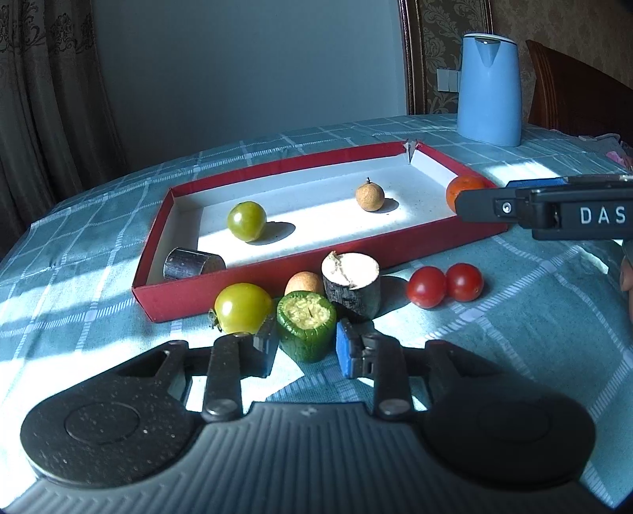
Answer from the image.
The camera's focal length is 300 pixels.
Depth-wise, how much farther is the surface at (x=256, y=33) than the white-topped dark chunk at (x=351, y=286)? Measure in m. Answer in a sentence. The difference in camera distance, the surface at (x=256, y=33) minus the white-topped dark chunk at (x=351, y=286), is 0.704 m.
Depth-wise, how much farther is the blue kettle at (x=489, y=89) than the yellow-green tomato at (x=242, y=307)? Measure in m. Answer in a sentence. The difference in camera distance, the blue kettle at (x=489, y=89) minus the yellow-green tomato at (x=242, y=307), is 0.265 m.
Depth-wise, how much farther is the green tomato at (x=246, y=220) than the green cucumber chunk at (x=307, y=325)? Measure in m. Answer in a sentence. The difference in camera distance, the green tomato at (x=246, y=220) minus the green cucumber chunk at (x=307, y=325), is 0.100 m.
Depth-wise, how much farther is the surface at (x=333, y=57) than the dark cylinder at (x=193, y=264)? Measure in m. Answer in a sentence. The difference in camera distance, the surface at (x=333, y=57) minus the dark cylinder at (x=193, y=264), is 0.745 m.
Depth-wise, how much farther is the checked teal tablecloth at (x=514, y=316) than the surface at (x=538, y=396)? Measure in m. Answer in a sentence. The difference in camera distance, the checked teal tablecloth at (x=514, y=316) minus the surface at (x=538, y=396), is 0.097 m.
